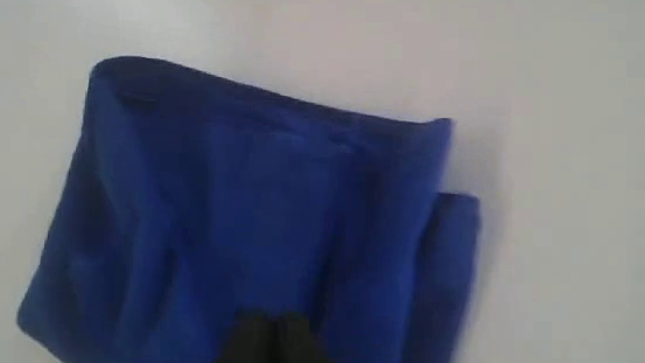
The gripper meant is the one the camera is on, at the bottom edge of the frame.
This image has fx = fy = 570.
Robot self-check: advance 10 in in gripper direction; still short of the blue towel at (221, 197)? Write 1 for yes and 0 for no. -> 0
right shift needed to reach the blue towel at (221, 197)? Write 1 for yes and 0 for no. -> 0
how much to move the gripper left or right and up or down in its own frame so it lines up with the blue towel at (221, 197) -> left: 0.9 in and down: 0.9 in
